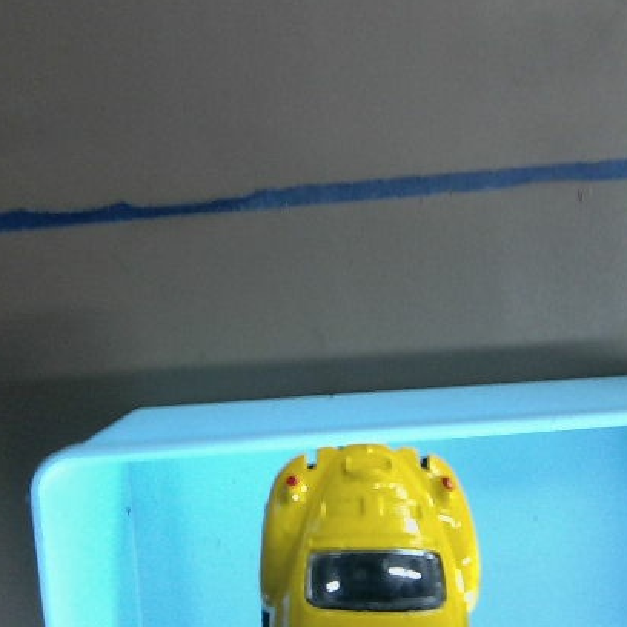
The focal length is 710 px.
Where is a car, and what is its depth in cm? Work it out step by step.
Position in the image: (371, 564)
Edge pixels: (262, 562), (480, 562)
Size in the image = 480 - 262 = 218 px
Real size: about 4.7 cm
Depth = focal length * real size / size in the image = 710 * 4.7 / 218 = 15.3 cm
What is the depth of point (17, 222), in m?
0.328
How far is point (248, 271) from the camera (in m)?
0.335
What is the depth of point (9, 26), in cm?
32.0
